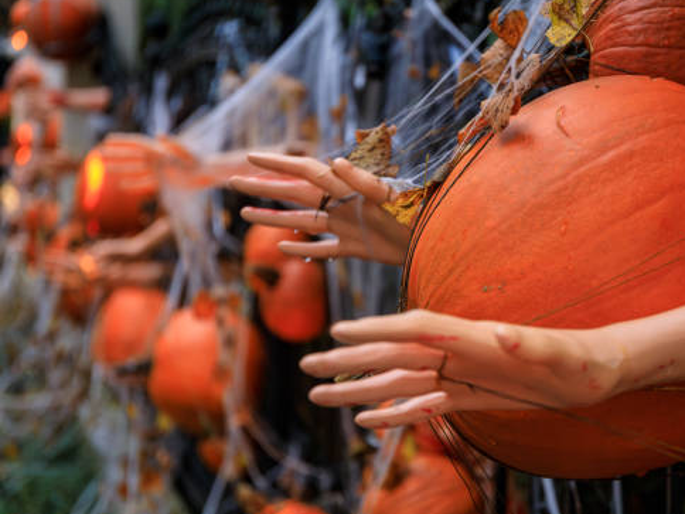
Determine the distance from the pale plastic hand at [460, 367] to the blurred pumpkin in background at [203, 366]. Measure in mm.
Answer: 1170
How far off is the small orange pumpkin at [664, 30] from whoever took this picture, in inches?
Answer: 27.0
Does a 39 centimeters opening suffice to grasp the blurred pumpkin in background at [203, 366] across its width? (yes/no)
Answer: yes
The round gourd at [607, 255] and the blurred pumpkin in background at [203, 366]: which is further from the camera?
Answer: blurred pumpkin in background
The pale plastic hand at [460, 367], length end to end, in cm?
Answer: 16.3
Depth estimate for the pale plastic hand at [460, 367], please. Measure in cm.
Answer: 53.2
